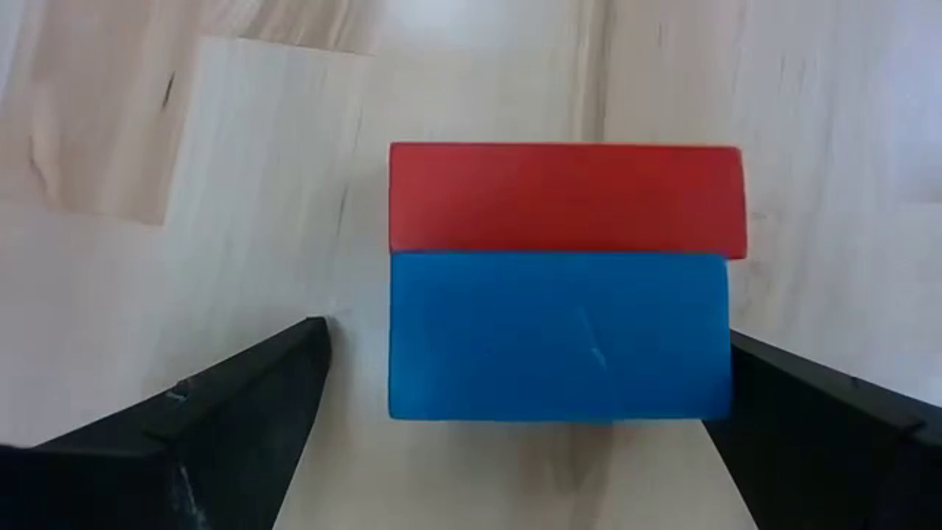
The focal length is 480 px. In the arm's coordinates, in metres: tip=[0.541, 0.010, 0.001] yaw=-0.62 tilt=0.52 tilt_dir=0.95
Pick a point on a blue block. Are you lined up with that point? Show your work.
Blue block: at (560, 336)
Spot straight below the gripper: (514, 342)
Error right in the image ≈ 0.005 m
Error up in the image ≈ 0.001 m
Image right, in the arm's axes = (cos(yaw), sin(yaw)) = (cos(-0.62), sin(-0.62)) = (0.814, -0.581)
Image up, in the arm's axes = (-sin(yaw), cos(yaw)) = (0.581, 0.814)
Move = error right × image right + error up × image up = 0.005 × (0.814, -0.581) + 0.001 × (0.581, 0.814) = (0.005, -0.002) m
New position = tip + move = (0.541, 0.010) + (0.005, -0.002) = (0.546, 0.008) m
Distance to move = √(0.005² + (-0.002)²) = 0.005 m
Lined up (within 0.02 m)? 0.005 < 0.02, so yes
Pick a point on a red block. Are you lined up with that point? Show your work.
Red block: at (565, 198)
Spot straight below the gripper: (514, 342)
Error right in the image ≈ 0.010 m
Error up in the image ≈ 0.029 m
Image right, in the arm's axes = (cos(yaw), sin(yaw)) = (cos(-0.62), sin(-0.62)) = (0.814, -0.581)
Image up, in the arm's axes = (-sin(yaw), cos(yaw)) = (0.581, 0.814)
Move = error right × image right + error up × image up = 0.010 × (0.814, -0.581) + 0.029 × (0.581, 0.814) = (0.025, 0.018) m
New position = tip + move = (0.541, 0.010) + (0.025, 0.018) = (0.566, 0.028) m
Distance to move = √(0.025² + 0.018²) = 0.031 m
Lined up (within 0.02 m)? 0.031 ≥ 0.02, so no
